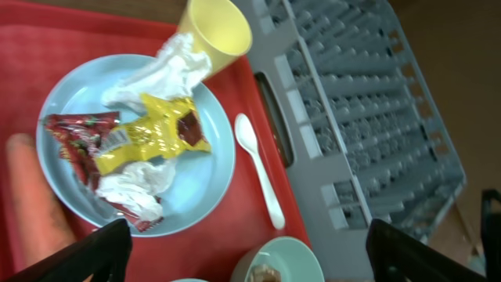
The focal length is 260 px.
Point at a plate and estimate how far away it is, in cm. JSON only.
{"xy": [193, 195], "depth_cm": 27.6}
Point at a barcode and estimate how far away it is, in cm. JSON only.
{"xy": [117, 139], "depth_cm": 21.4}
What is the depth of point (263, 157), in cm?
35.6
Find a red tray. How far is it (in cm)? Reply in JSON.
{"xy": [55, 37], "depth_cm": 24.2}
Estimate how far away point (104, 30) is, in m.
0.27
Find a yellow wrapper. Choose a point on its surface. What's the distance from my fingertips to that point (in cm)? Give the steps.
Where the fingertips would meet: pixel (248, 231), depth ≈ 9.5 cm
Yellow wrapper: pixel (164, 133), depth ≈ 19.8 cm
Ahead = object depth - fingertip depth = 19.8 - 9.5 = 10.3 cm
Right of the fingertips ≈ -6.6 cm
Down from the fingertips ≈ -4.0 cm
Total distance = √(ahead² + right² + down²) = √(10.3² + (-6.6)² + (-4.0)²) = 12.9 cm
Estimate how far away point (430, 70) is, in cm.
79.9
